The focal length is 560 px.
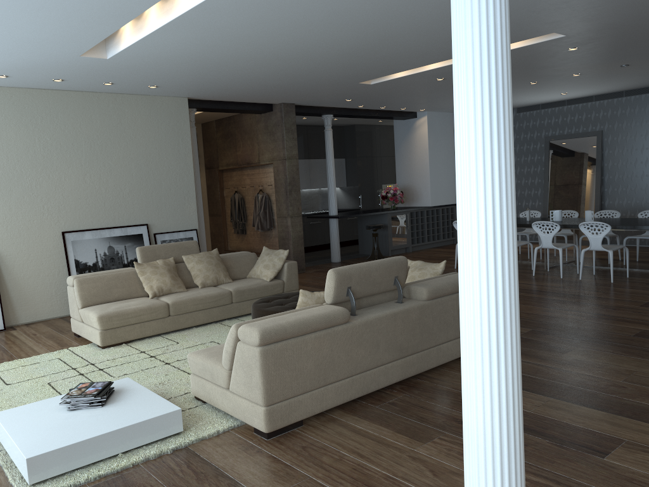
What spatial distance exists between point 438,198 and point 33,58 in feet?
28.9

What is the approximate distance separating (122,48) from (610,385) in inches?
207

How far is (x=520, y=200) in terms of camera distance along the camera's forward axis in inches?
501

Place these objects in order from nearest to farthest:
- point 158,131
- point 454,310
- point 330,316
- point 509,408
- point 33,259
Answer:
point 509,408, point 330,316, point 454,310, point 33,259, point 158,131

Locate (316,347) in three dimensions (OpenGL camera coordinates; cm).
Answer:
(-5, -68, -366)

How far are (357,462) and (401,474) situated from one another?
10.6 inches

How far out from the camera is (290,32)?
5335 millimetres

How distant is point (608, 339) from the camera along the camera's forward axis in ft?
16.7

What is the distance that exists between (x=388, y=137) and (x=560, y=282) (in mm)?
7784

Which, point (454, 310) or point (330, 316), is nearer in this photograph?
point (330, 316)

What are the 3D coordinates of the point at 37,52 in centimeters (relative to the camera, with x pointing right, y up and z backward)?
(-281, 187, -549)

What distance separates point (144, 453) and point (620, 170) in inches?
418

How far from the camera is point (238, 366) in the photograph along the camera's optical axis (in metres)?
3.59

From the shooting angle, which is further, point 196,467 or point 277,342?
point 277,342

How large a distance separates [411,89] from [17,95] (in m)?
5.69

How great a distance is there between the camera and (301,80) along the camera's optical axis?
779cm

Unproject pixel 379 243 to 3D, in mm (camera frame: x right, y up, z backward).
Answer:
(1166, -7, -11818)

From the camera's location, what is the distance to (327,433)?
351 centimetres

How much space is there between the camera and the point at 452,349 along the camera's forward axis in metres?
4.60

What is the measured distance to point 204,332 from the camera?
6153mm

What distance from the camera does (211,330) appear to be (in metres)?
6.24

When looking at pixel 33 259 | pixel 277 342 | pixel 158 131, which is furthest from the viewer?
pixel 158 131

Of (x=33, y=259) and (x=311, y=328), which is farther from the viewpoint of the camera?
(x=33, y=259)
